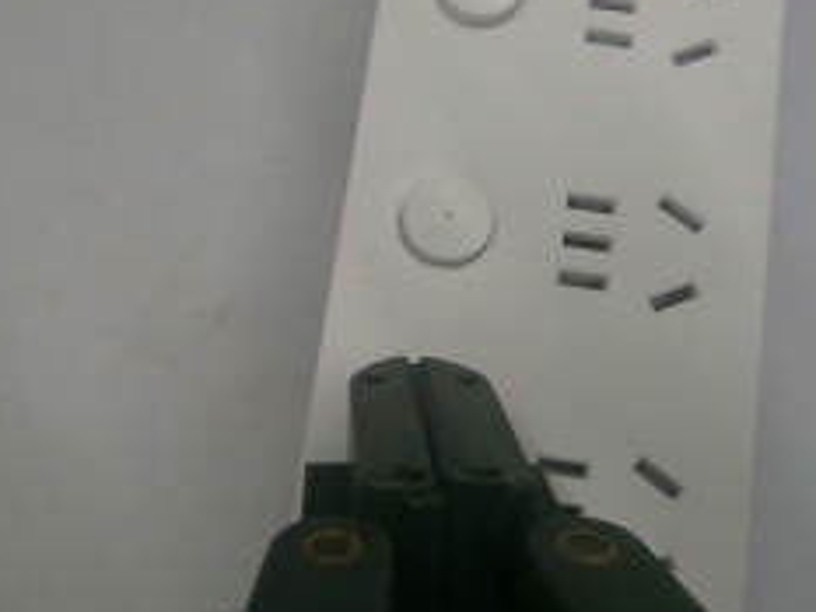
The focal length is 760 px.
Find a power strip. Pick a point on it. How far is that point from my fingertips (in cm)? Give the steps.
Where the fingertips would meet: at (391, 418), depth ≈ 11.2 cm
Power strip: at (558, 211), depth ≈ 12.0 cm
Ahead = object depth - fingertip depth = 12.0 - 11.2 = 0.8 cm
Right of the fingertips ≈ 2.7 cm
Down from the fingertips ≈ -3.2 cm
Distance = √(ahead² + right² + down²) = √(0.8² + 2.7² + (-3.2)²) = 4.3 cm
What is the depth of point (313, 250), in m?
0.15
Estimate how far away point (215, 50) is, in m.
0.16
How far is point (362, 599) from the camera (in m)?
0.06
